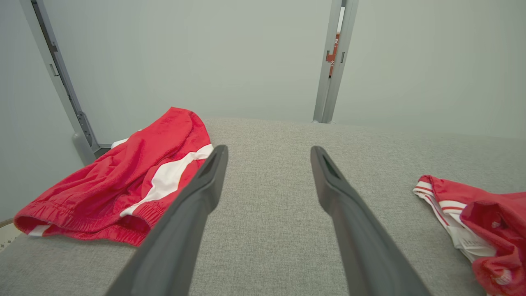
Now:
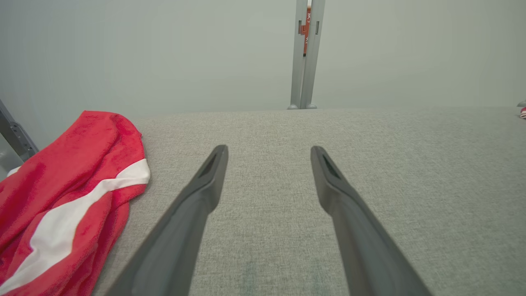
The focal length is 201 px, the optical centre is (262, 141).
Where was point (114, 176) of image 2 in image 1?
[195, 151]
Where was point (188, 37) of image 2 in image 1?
[234, 57]
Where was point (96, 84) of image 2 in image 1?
[154, 87]
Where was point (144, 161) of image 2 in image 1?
[211, 145]
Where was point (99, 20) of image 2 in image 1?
[166, 38]
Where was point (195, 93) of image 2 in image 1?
[232, 103]
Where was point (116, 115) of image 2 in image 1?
[192, 112]
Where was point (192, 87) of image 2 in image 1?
[231, 98]
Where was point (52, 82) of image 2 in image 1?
[119, 82]
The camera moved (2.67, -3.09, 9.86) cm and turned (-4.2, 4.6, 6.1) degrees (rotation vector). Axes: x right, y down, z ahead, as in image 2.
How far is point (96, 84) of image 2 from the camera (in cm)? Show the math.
Match in image 1: (154, 87)
Lens distortion: too large to triangulate
Estimated depth ~ 61.9 cm
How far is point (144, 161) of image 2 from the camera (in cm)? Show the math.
Match in image 1: (211, 145)
Lens distortion: small
With the camera's turn undone = (211, 145) rotated by (4.2, -4.6, -6.1) degrees = (193, 137)
Parallax in x = 193 - 144 = 49 px
Pixels from centre = 193 - 262 = -69 px
Depth = (focal length * move right - pixels from centre * move ahead) / parallax = (201 * 2.67 - (-69) * 9.86) / 49 = (536.67 - (-680.34)) / 49 = 1217.01 / 49 = 24.8 cm
